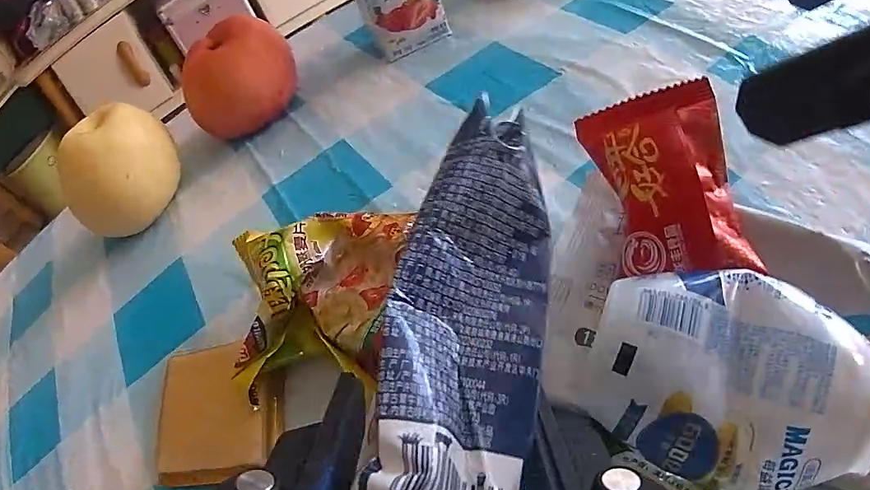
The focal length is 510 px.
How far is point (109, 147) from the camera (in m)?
0.236
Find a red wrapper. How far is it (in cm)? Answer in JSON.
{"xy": [669, 191], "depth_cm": 14.7}
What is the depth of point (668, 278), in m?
0.131
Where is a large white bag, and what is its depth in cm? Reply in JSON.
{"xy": [825, 273], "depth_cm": 13.1}
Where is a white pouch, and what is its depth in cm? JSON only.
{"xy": [735, 380], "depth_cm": 11.3}
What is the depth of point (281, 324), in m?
0.181
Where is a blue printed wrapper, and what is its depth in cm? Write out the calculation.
Pixel: (472, 315)
Edge pixels: (382, 315), (543, 342)
Apparent size = sqrt((543 - 382)^2 + (342 - 315)^2) = 163 px
True size ≈ 3.5 cm
Depth = focal length * true size / apparent size = 510 * 3.5 / 163 = 11.0 cm
